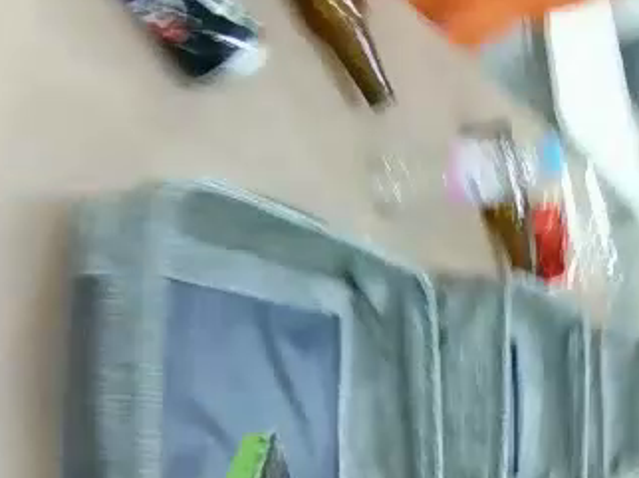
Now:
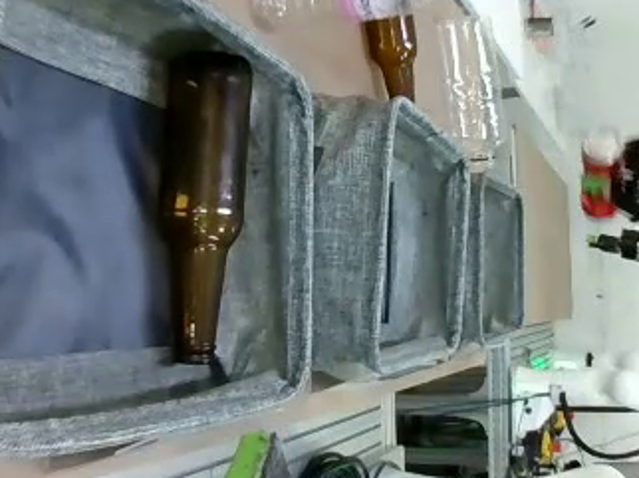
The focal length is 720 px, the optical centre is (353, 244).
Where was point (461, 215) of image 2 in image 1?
[582, 370]
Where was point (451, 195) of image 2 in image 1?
[571, 352]
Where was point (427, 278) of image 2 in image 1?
[553, 431]
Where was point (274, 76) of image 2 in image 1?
[399, 278]
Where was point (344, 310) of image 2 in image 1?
out of view
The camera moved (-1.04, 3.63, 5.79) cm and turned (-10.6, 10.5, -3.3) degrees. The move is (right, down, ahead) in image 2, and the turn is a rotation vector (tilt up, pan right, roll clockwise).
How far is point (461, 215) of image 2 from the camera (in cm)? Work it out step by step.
In image 1: (582, 370)
Lens distortion: too large to triangulate
Estimated depth ≈ 80.1 cm
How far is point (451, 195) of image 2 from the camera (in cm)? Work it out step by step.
In image 1: (571, 352)
Lens distortion: too large to triangulate
Estimated depth ≈ 80.9 cm
